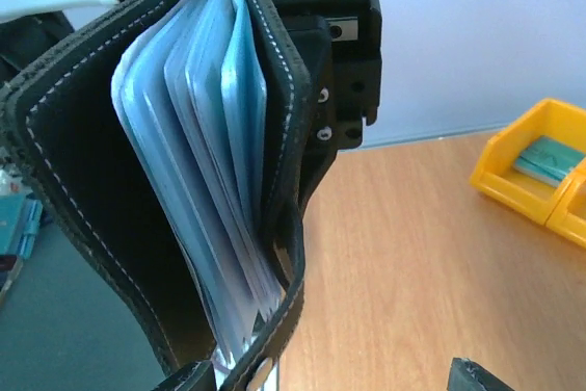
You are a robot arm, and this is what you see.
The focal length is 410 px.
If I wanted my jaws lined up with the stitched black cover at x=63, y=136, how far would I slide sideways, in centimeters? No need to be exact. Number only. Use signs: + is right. -5
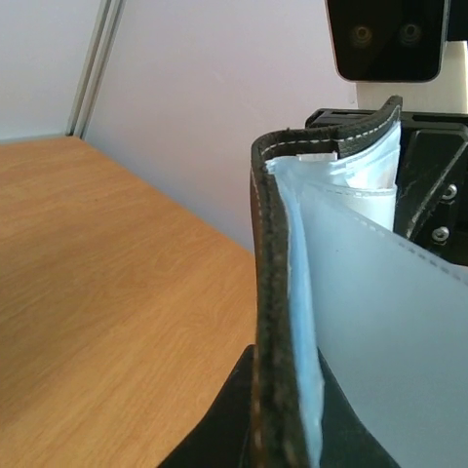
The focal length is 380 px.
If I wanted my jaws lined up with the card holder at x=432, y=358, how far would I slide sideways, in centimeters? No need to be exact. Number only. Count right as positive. 4
